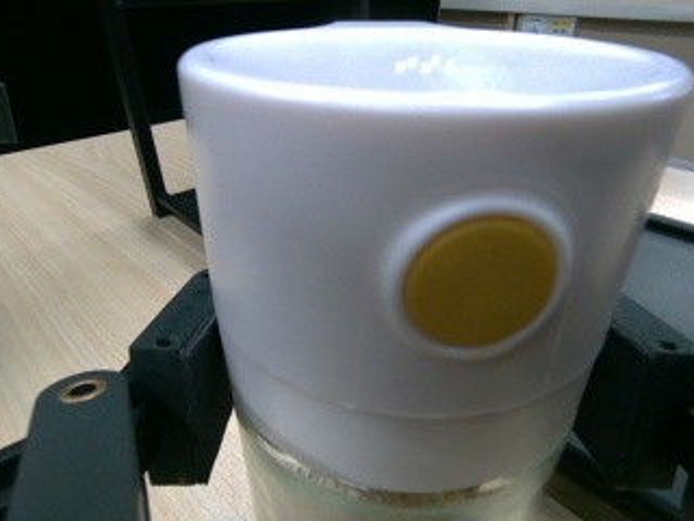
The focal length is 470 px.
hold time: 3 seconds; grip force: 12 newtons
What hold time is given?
3 seconds
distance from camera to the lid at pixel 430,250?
4.5 cm
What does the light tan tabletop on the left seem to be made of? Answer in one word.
Wood
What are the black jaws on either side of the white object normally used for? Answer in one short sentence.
They are used to grip and hold objects.
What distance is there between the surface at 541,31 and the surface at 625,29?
21.3 cm
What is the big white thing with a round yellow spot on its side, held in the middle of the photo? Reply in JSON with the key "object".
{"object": "container top"}
